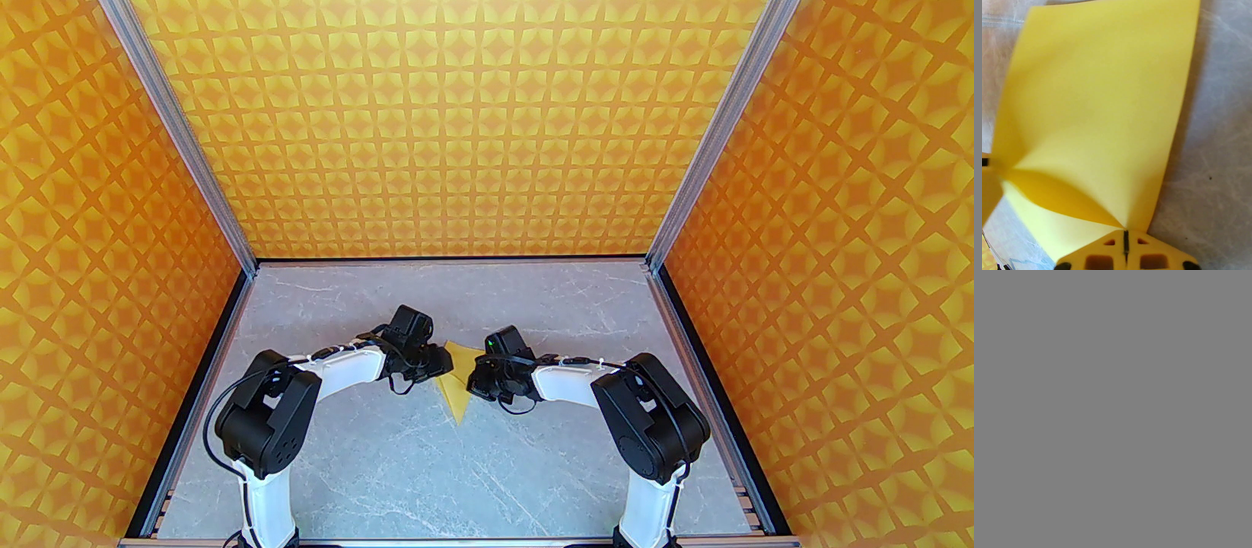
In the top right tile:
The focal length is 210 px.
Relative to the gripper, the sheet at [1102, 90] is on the left.
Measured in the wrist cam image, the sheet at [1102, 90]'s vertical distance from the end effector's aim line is 0.062 meters up.
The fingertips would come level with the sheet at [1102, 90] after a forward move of 0.022 meters.
